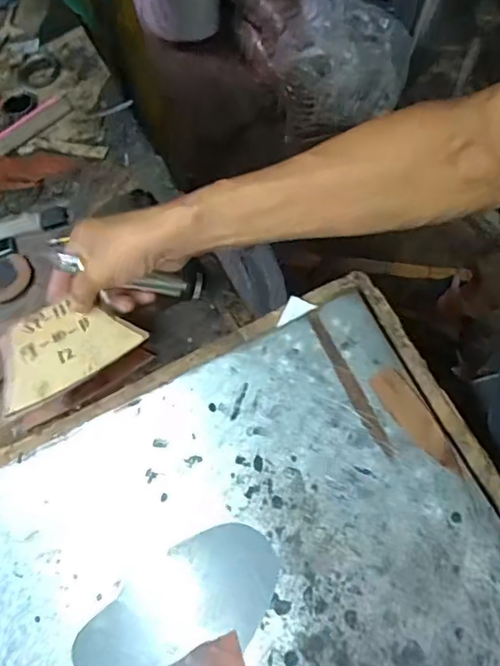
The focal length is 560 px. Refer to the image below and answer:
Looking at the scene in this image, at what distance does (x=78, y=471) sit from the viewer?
49.2 cm

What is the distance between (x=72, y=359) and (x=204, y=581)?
0.691ft

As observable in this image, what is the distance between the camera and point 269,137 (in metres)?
1.625

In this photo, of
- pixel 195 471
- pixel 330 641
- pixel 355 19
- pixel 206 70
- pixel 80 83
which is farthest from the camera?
pixel 206 70

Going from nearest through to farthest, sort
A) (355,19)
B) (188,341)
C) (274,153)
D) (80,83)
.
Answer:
(188,341) → (80,83) → (355,19) → (274,153)

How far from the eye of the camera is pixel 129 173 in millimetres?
646

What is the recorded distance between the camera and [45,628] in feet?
1.477

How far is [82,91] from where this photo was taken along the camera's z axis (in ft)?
2.380

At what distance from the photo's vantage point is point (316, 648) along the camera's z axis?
423 millimetres

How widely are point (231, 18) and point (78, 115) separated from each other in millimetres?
1373

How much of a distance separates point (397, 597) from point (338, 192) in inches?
11.85

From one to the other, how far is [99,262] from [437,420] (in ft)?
0.988

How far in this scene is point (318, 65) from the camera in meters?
1.517

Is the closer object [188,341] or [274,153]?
[188,341]

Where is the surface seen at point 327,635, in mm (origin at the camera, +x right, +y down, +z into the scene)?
(57, 221, 425)

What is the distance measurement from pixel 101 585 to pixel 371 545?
0.215 m

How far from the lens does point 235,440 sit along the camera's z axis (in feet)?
1.579

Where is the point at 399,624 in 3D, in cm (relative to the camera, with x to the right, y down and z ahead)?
(10.9, 21.1, 42.1)

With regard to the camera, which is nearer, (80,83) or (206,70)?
(80,83)

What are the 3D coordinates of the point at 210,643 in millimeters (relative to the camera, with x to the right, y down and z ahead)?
(-29, 228, 429)

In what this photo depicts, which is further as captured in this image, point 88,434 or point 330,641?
point 88,434

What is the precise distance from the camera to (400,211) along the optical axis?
0.391 meters

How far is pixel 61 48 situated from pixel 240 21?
125.9 centimetres
